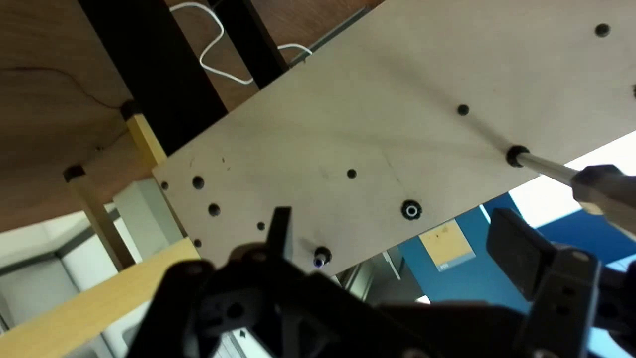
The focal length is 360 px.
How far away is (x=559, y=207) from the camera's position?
148.62 inches

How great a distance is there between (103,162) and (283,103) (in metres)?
2.083

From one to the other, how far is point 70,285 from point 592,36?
5336 millimetres

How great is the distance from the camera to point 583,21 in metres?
0.422

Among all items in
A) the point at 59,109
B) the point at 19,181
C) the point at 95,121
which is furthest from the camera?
the point at 19,181

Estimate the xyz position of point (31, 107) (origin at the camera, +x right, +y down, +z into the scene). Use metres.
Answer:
(-1.044, -0.264, 1.319)

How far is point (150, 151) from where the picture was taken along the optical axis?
174.2 cm

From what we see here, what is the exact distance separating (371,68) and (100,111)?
1.537 meters

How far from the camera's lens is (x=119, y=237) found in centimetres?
220.4

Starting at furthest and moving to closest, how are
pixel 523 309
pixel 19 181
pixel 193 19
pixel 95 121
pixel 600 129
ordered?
1. pixel 523 309
2. pixel 19 181
3. pixel 95 121
4. pixel 193 19
5. pixel 600 129

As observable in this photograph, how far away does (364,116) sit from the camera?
0.509 m

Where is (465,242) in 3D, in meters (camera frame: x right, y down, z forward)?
(0.889, 0.384, 2.236)

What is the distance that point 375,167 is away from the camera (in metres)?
0.516

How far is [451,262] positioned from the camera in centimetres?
227.8

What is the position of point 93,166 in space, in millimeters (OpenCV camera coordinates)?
(-1361, -81, 2189)

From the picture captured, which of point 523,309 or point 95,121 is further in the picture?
point 523,309

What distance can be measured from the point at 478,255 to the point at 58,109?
7.429 feet

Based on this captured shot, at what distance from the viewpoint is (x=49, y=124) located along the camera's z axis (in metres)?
1.481

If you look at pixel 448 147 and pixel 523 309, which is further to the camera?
pixel 523 309

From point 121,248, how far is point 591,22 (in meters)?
2.394

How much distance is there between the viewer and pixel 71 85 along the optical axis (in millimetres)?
1320

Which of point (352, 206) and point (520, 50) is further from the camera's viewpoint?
point (352, 206)

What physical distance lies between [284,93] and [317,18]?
1.542 metres
